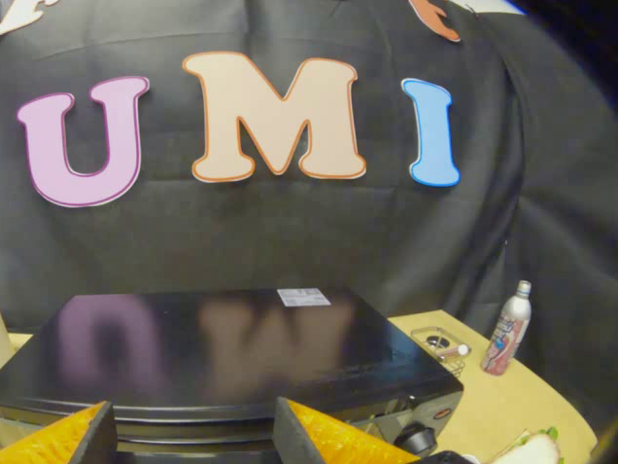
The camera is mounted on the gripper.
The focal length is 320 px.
depth from camera for point (436,363)
Answer in m. Return JSON.

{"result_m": 0.209}

camera to point (31,181) distance pls
Answer in m. Return JSON.

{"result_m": 0.444}

From the camera, how far is point (363,72)? Answer in m. Return JSON.

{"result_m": 0.630}

Has point (151,47) got more than 1 metre of space between it and the camera? Return JSON.

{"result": false}

From where this photo was taken, how far away is point (410,357)? Answer in m. Return JSON.

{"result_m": 0.215}

Report the depth value at point (361,444). Answer in m. Return JSON.

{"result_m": 0.092}

Point (340,73) — depth? Answer in m. Return JSON.

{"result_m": 0.606}

Quick check: how far is point (361,444) from point (436,363)? Answer in m. Return JSON.

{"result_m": 0.141}

